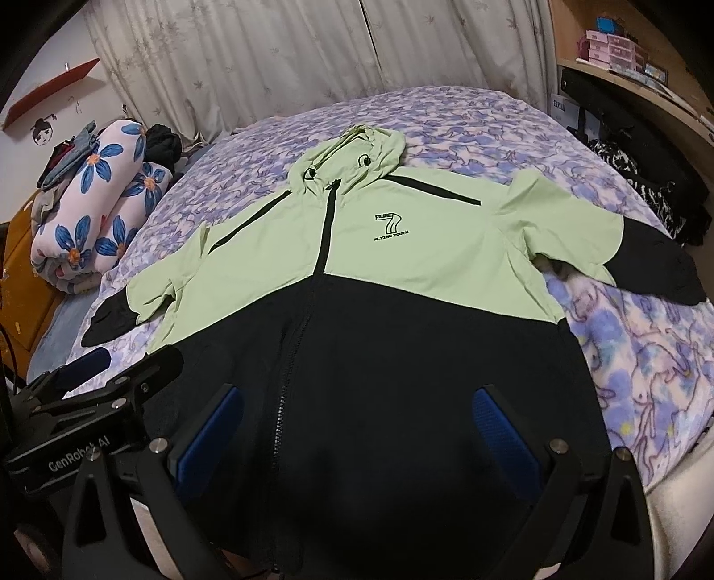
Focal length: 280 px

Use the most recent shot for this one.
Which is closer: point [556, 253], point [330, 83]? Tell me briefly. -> That would be point [556, 253].
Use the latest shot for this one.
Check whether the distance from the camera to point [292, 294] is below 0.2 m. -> no
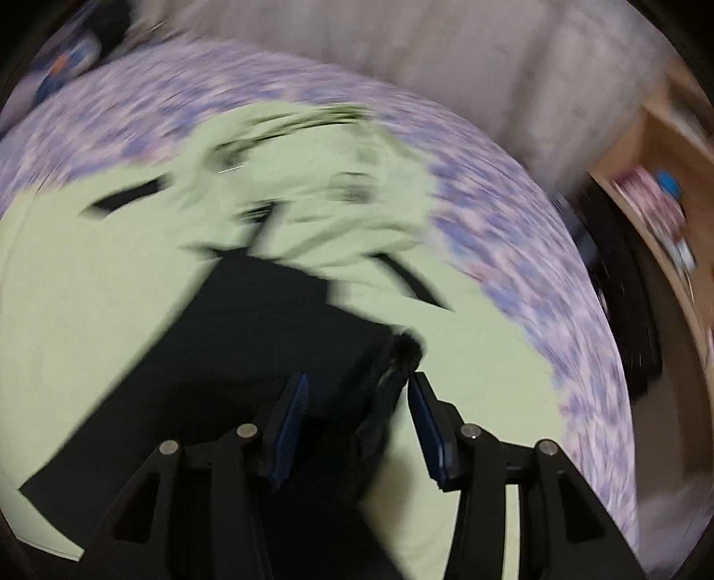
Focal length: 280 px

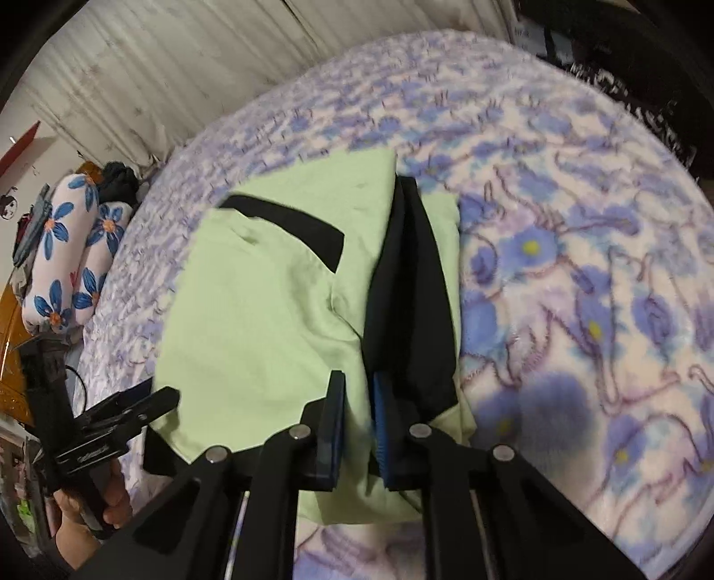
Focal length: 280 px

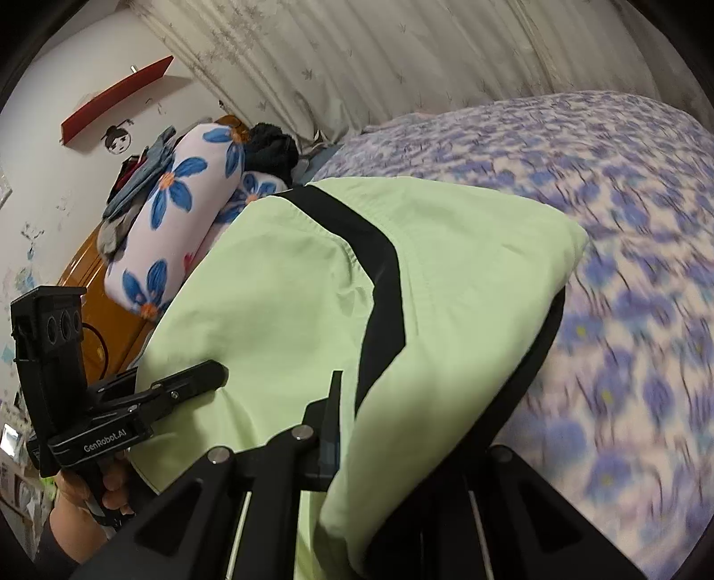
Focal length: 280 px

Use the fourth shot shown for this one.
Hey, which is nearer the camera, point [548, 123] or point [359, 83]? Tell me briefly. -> Point [548, 123], it seems.
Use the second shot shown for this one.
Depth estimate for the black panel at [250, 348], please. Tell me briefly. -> 0.143 m or so.
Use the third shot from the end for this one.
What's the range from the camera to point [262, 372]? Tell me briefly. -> Roughly 0.138 m.
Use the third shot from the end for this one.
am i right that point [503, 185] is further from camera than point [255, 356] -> yes
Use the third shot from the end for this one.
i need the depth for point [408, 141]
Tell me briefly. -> 0.412 m, roughly.
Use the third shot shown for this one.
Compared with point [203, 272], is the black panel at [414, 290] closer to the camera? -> yes
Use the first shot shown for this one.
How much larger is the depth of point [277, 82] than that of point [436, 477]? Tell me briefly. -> About 0.870 m further away.
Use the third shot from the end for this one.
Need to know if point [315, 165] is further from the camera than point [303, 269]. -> yes
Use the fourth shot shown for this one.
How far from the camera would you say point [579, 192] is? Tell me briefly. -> It's 0.291 m away.
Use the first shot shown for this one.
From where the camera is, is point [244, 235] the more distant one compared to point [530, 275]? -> yes
